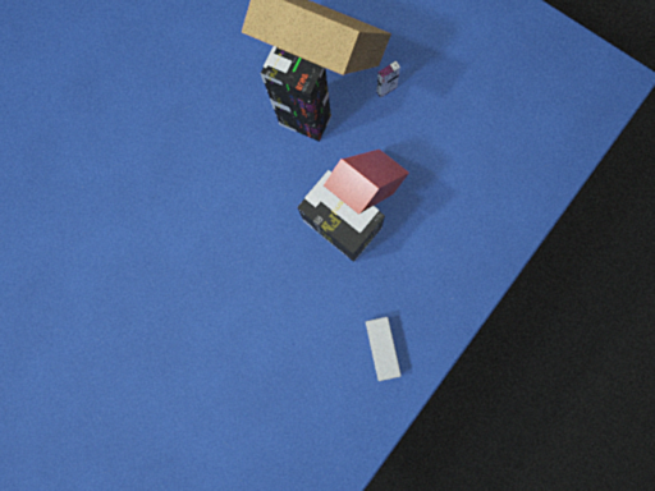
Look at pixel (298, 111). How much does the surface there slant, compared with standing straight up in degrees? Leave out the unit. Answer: 0
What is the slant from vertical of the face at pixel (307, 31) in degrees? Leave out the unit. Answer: 60
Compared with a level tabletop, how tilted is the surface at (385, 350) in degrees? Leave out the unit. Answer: 0
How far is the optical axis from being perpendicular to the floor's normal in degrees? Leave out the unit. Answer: 81
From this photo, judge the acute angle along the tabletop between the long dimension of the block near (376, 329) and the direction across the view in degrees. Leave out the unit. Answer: 78
